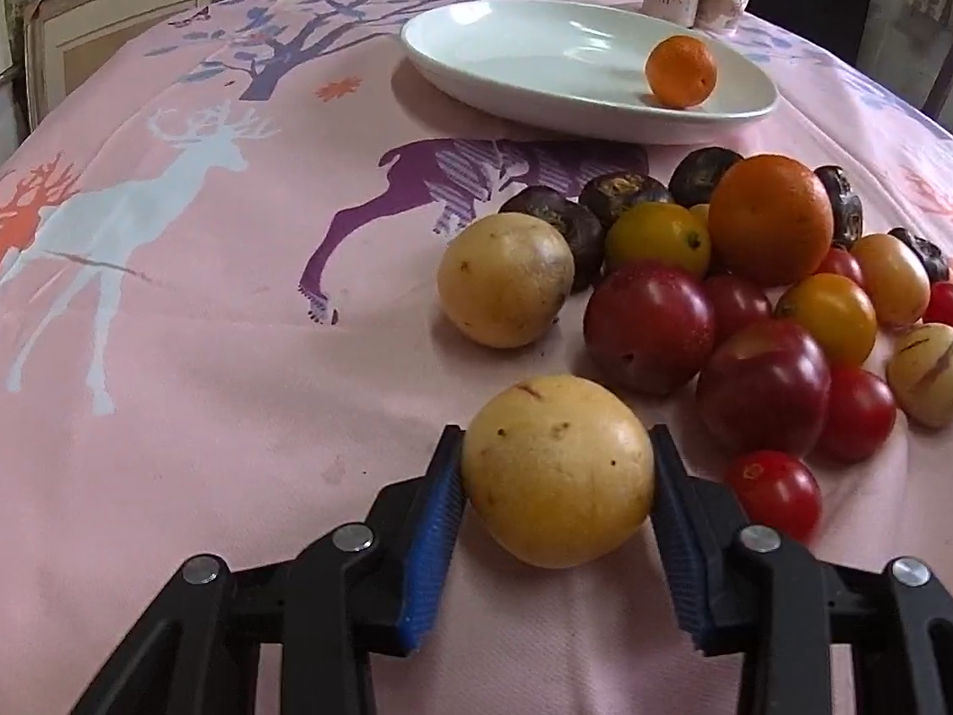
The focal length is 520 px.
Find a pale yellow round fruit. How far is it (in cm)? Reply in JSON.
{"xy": [559, 463], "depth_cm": 9.4}
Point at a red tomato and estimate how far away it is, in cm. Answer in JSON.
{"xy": [775, 489], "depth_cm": 10.8}
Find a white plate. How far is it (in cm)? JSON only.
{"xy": [563, 66], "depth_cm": 35.0}
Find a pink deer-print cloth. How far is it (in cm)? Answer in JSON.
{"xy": [179, 337], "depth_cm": 14.4}
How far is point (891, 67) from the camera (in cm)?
133.0
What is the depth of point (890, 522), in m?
0.122
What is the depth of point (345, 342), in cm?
15.7
